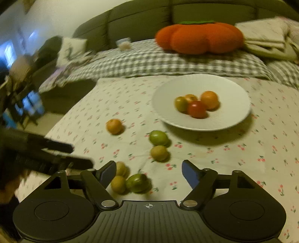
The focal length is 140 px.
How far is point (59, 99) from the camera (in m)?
0.949
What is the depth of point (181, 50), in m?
0.401
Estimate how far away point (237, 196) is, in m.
0.055
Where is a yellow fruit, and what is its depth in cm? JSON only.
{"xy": [159, 153], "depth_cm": 22.0}
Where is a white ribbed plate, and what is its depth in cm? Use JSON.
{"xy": [231, 87], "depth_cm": 27.8}
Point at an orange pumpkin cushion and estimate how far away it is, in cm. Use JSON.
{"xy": [199, 38], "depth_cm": 35.2}
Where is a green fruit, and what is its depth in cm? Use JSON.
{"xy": [158, 138], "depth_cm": 24.2}
